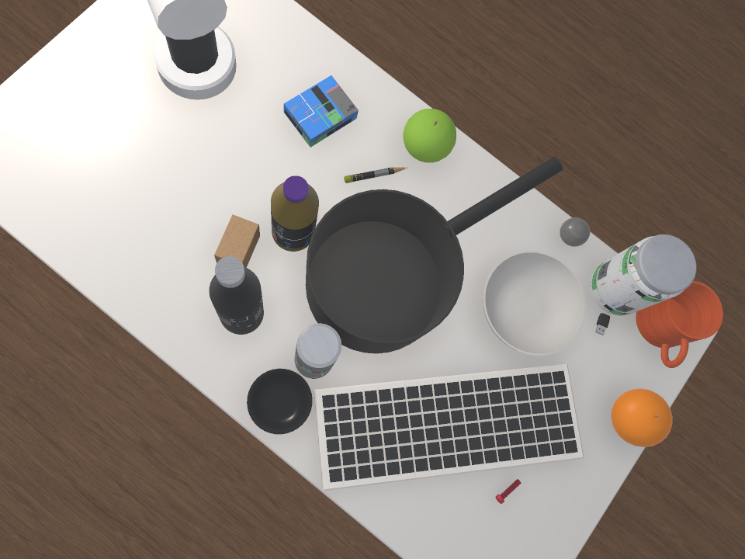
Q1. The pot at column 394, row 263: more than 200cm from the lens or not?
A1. No

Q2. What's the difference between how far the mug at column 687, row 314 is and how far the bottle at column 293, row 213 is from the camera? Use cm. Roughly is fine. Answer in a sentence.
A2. The gap is 17cm.

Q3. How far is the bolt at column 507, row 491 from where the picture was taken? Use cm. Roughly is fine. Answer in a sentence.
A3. The depth is 91cm.

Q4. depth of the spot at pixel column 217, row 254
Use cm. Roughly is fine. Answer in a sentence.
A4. The spot at pixel column 217, row 254 sits about 89cm away.

